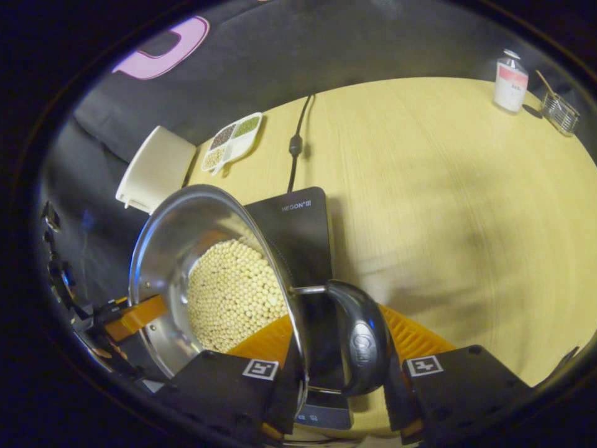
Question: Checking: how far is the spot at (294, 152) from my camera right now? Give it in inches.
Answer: 10.7 in

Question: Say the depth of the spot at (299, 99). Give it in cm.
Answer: 38.8 cm

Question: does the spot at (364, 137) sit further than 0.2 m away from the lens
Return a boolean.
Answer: true

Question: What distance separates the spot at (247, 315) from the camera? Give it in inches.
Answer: 7.2 in

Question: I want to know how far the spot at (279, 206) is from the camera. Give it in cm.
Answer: 20.7 cm

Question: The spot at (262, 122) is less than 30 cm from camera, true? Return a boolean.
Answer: false

